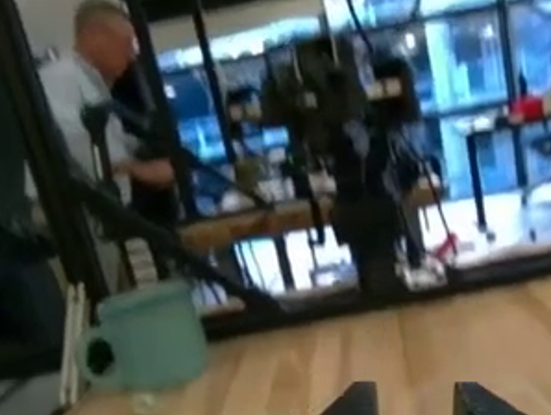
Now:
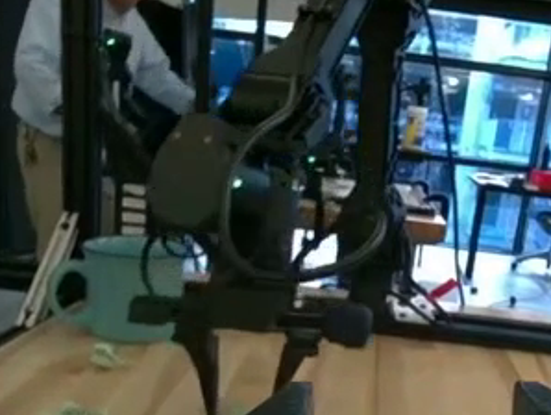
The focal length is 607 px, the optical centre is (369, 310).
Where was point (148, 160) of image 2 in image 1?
[137, 217]
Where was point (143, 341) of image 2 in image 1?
[179, 381]
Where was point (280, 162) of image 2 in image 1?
moved
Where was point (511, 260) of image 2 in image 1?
[519, 195]
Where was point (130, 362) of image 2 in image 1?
[172, 404]
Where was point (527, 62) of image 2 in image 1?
out of view
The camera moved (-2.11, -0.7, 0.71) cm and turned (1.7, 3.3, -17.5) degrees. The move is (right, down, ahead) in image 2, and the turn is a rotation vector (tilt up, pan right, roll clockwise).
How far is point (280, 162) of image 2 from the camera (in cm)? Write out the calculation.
In image 1: it moved, so can't triangulate
Estimated depth ≈ 43.6 cm
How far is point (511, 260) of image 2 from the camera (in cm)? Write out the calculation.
In image 1: (519, 195)
Lens distortion: small
Corrected for the turn = (519, 195) rotated by (-1.7, -3.3, 17.5) degrees = (507, 259)
Disparity in x = 507 - 511 = -4 px, too small to triangulate
Estimated depth ≈ 405.0 cm
